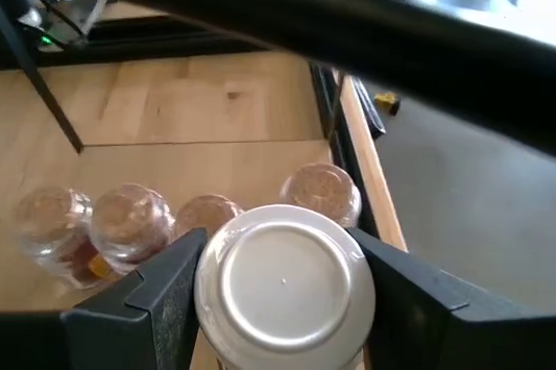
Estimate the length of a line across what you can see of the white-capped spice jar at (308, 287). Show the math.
Actual size: about 4.1 cm
Opposite edges: (195, 287), (372, 287)
Size in the image = 372 - 195 = 177 px
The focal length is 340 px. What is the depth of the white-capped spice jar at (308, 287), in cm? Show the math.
Distance from the camera = focal length * actual size / size in the image = 340 * 4.1 / 177 = 7.9 cm
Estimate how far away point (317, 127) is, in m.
0.34
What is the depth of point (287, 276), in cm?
7.5
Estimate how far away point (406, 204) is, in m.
1.26
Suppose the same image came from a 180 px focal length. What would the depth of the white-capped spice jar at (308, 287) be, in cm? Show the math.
Distance from the camera = focal length * actual size / size in the image = 180 * 4.1 / 177 = 4.2 cm
